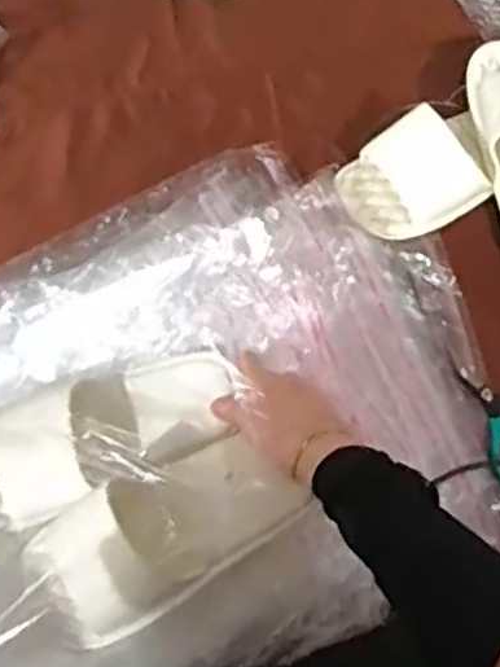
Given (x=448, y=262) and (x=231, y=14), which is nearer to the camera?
(x=448, y=262)

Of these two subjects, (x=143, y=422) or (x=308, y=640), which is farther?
(x=143, y=422)

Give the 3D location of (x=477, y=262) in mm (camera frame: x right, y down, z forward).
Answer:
(205, -64, 706)

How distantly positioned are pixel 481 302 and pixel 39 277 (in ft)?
1.24

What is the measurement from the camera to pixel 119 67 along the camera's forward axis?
823mm

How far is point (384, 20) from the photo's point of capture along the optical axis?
822 millimetres

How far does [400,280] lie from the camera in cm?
70.7

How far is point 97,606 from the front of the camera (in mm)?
583

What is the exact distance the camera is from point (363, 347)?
672 mm

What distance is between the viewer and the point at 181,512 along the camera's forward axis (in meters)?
0.60

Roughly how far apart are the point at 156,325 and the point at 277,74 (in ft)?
1.07

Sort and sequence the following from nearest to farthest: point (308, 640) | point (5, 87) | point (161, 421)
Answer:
point (308, 640)
point (161, 421)
point (5, 87)

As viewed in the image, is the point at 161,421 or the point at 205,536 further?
the point at 161,421

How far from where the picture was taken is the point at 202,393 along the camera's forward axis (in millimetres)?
647

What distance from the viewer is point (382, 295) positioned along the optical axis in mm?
680

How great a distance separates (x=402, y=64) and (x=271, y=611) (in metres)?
0.55

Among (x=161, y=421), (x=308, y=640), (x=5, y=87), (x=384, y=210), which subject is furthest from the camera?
(x=5, y=87)

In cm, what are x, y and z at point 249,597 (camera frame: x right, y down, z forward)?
(0.1, 19.1, 60.3)

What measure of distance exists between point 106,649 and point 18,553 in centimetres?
10.0

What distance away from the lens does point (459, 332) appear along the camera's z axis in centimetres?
68.7

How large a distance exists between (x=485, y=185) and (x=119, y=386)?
370 millimetres

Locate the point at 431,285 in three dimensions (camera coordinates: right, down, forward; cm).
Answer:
(16.2, -4.3, 70.1)
